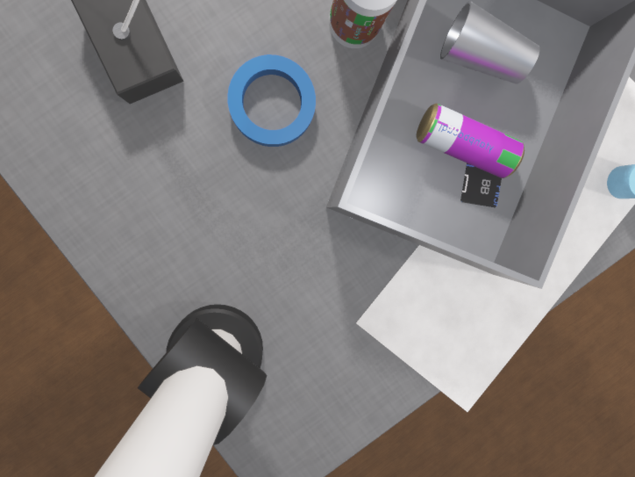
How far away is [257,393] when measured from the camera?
1.566ft

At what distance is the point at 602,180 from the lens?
0.652 meters

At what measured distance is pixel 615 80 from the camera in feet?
1.739

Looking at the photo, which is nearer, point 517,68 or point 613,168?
point 517,68

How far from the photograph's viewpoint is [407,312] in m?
0.637

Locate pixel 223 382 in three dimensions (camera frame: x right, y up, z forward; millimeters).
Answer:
(-96, -147, 461)

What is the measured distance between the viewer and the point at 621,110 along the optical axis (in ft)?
2.126

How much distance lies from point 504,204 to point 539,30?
244mm

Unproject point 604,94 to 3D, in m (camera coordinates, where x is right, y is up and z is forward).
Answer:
(0.344, 0.172, 0.540)

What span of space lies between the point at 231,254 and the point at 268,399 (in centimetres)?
20.8

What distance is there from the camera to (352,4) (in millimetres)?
497

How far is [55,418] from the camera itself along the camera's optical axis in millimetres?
1527

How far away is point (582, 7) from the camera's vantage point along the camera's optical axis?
23.70 inches

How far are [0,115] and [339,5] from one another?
1.444 feet

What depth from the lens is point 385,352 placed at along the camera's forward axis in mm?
638

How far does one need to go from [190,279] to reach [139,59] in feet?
0.908

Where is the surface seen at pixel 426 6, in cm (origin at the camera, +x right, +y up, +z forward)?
(14.7, 31.1, 61.0)

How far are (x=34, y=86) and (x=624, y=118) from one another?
802 millimetres

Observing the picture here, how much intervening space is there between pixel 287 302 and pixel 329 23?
376mm
